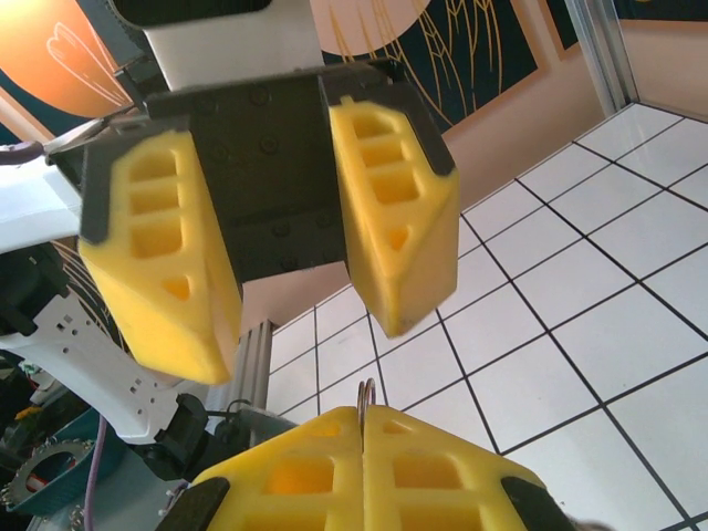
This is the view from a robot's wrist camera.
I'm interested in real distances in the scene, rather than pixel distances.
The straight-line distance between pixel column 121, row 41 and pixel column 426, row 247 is 7.5 inches.
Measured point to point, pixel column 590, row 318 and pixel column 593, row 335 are 0.9 inches apart.
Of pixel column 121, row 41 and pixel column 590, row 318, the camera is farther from pixel column 590, row 318.
